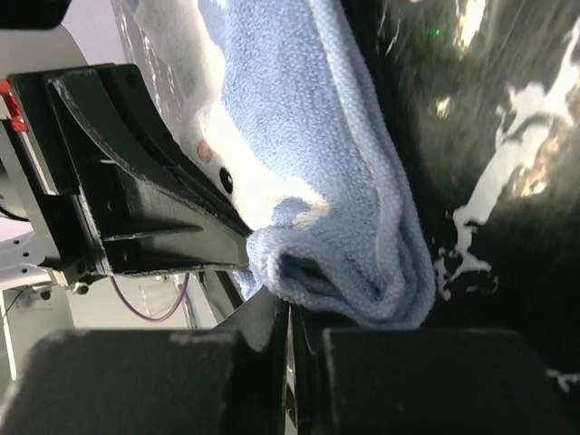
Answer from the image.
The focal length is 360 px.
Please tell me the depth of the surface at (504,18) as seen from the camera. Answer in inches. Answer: Depth: 2.4 inches.
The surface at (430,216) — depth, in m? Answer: Approximately 0.091 metres.
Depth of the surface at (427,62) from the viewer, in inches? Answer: Somewhere near 3.1 inches.
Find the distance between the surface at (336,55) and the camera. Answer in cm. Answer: The camera is 8.6 centimetres from the surface at (336,55).
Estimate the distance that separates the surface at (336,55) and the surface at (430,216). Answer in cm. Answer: Somewhere around 4.6 centimetres.
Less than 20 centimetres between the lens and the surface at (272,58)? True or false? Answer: True.
